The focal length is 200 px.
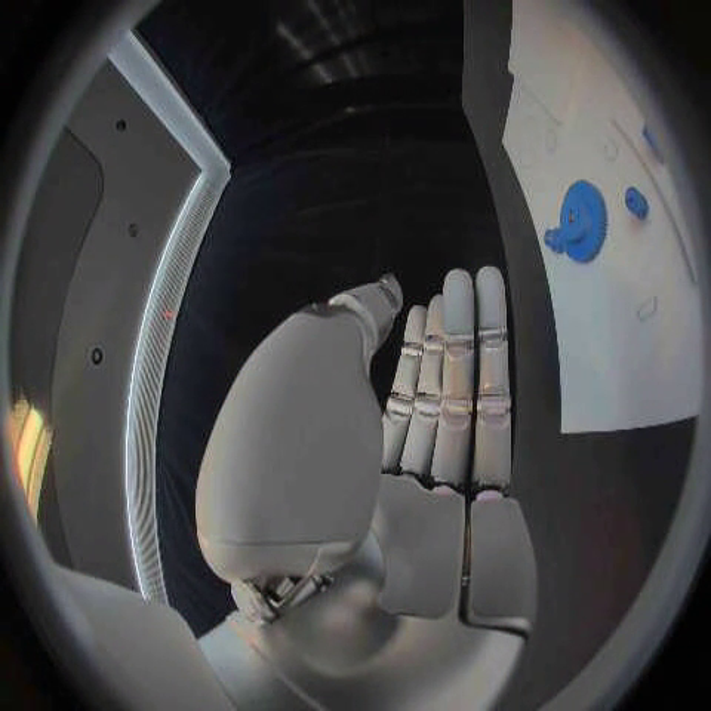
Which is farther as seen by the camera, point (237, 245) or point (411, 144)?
point (237, 245)

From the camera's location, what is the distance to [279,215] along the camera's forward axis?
0.90 metres

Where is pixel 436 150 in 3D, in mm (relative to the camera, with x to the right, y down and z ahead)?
(346, -733, 668)

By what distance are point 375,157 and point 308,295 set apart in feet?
2.04

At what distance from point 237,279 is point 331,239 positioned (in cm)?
55.7

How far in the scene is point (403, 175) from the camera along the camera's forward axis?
2.288 ft

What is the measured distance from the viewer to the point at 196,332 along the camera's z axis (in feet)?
3.28

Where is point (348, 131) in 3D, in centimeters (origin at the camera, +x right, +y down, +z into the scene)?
(-5.2, -102.4, 86.0)

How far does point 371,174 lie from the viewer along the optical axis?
2.474 feet

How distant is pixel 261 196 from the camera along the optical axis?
992mm

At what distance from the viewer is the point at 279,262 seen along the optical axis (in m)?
0.83

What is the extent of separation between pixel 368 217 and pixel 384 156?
316 millimetres

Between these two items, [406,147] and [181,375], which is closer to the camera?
[406,147]

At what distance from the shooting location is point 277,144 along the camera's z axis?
41.75 inches

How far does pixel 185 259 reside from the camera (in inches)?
43.85

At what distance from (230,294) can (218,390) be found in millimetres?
409

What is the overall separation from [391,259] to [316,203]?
18.51 inches

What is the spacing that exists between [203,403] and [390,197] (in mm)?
1216

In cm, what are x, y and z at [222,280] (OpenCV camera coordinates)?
(-77.9, -35.3, 97.4)

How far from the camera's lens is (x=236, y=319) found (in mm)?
879
